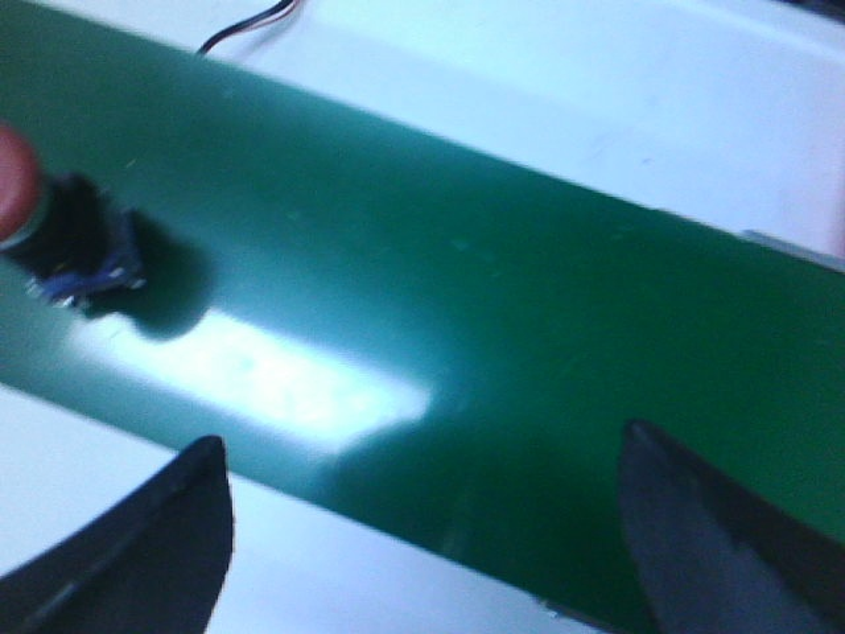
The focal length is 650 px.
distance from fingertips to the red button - 6 inches
